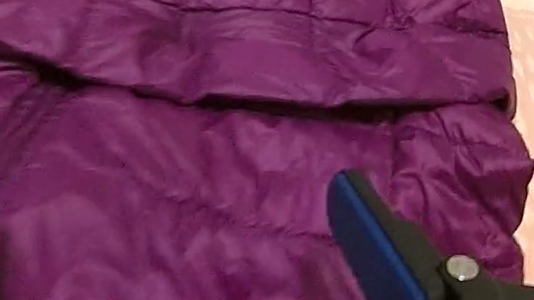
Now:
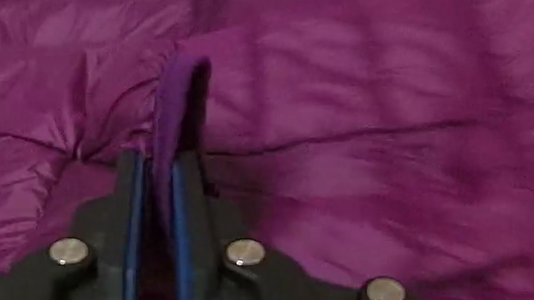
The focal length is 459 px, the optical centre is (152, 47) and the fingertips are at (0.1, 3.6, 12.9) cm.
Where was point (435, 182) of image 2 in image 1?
[345, 47]
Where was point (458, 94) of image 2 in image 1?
[365, 4]
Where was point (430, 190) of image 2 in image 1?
[340, 53]
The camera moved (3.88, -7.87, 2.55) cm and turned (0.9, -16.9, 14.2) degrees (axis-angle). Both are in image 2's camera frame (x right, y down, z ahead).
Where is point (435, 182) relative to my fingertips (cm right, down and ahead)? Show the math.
In image 1: (345, 47)
Lens distortion: too large to triangulate
Depth by eye ≈ 14.1 cm
Right of the camera ≈ 10.5 cm
Down from the camera ≈ 5.0 cm
Offset = (right, down, depth) − fingertips = (10.5, 5.0, 14.1) − (0.1, 3.6, 12.9) = (10.4, 1.4, 1.2) cm
Between the fingers? no
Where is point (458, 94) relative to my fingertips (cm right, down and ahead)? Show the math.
In image 1: (365, 4)
Lens distortion: too large to triangulate
Depth by eye ≈ 16.8 cm
Right of the camera ≈ 13.4 cm
Down from the camera ≈ 2.1 cm
Offset = (right, down, depth) − fingertips = (13.4, 2.1, 16.8) − (0.1, 3.6, 12.9) = (13.3, -1.5, 3.9) cm
Between the fingers? no
